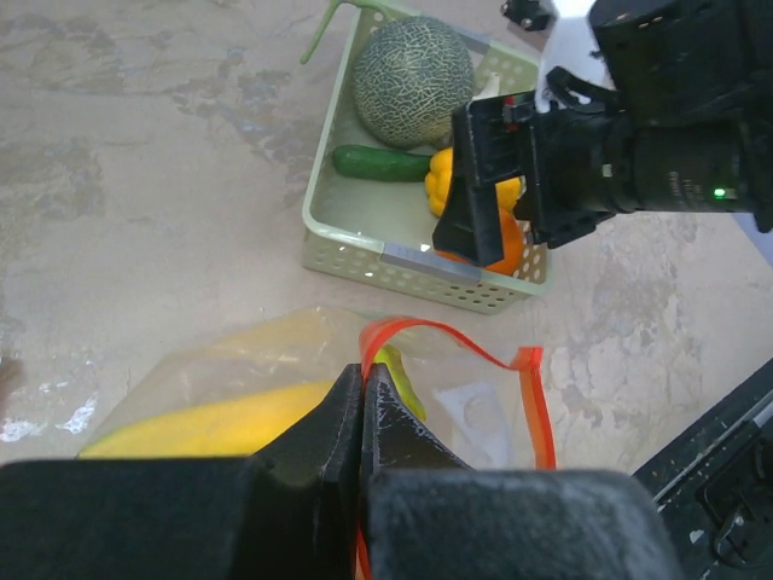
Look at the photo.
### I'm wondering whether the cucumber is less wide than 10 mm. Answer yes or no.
No.

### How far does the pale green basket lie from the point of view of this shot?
The estimated depth of the pale green basket from the camera is 456 mm.

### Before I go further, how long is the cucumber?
At full length, the cucumber measures close to 96 mm.

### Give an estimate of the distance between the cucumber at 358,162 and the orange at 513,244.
The Euclidean distance from the cucumber at 358,162 to the orange at 513,244 measures 166 mm.

